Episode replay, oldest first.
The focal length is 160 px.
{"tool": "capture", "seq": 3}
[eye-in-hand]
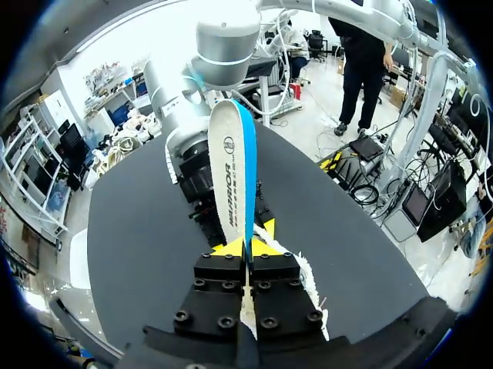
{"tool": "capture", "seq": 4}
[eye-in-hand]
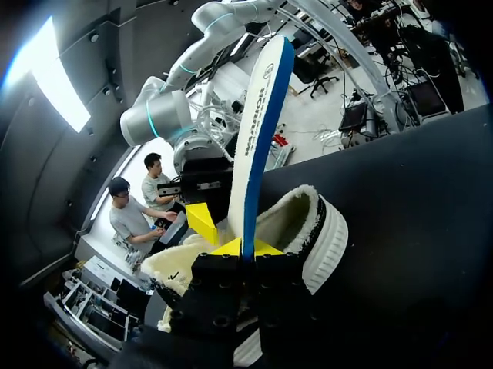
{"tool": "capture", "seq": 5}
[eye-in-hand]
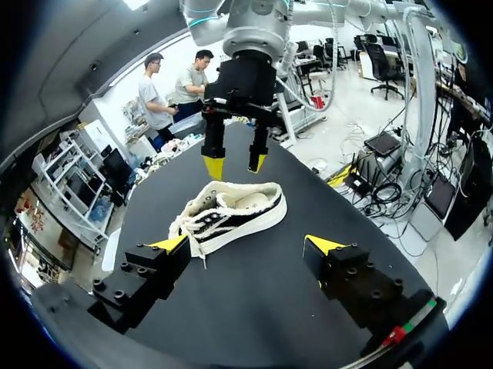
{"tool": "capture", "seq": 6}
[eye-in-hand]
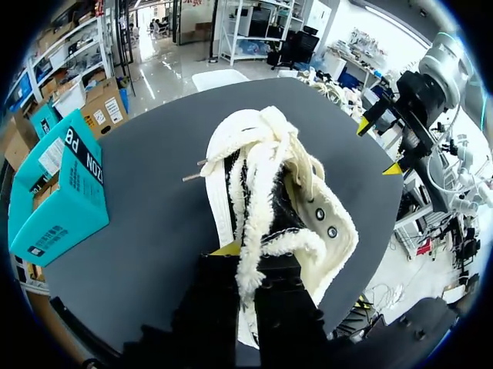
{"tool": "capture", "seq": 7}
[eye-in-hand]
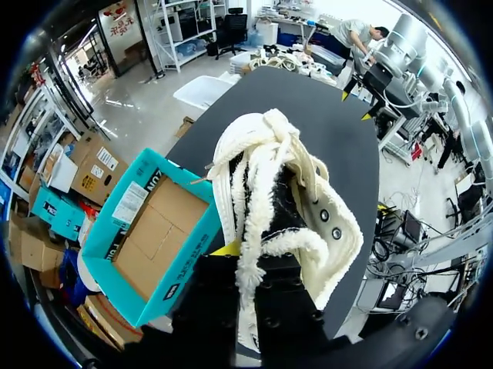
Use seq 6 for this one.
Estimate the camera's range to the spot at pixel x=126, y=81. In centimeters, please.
155.7
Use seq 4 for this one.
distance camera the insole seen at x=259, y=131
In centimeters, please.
7.7
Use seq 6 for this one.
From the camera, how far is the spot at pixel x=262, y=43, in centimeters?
240.0
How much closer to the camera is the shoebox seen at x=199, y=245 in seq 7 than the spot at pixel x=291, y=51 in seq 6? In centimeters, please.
207.0
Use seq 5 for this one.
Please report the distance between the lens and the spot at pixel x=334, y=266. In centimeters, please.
6.8
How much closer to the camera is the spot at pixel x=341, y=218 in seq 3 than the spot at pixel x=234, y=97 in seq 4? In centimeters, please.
457.9
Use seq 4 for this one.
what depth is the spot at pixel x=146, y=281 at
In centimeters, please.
258.6
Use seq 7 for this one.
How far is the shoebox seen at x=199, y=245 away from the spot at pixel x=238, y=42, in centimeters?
357.4
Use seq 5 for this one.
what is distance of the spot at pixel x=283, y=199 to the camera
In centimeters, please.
29.9
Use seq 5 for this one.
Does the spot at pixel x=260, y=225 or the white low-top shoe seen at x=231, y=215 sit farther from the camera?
spot at pixel x=260, y=225
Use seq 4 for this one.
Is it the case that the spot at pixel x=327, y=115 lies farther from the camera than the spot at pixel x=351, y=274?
Yes.
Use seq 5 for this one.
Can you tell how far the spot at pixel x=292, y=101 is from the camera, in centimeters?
172.1
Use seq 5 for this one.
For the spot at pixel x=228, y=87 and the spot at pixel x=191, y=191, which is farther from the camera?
spot at pixel x=191, y=191
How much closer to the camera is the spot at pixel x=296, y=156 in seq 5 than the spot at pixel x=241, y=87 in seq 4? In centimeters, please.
328.2
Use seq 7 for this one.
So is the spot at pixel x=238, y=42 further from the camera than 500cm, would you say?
No.
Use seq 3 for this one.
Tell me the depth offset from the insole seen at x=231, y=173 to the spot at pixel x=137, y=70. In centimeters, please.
249.3
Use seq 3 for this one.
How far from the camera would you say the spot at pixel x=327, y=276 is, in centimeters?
21.1
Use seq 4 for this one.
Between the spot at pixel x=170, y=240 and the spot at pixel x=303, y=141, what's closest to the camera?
spot at pixel x=170, y=240
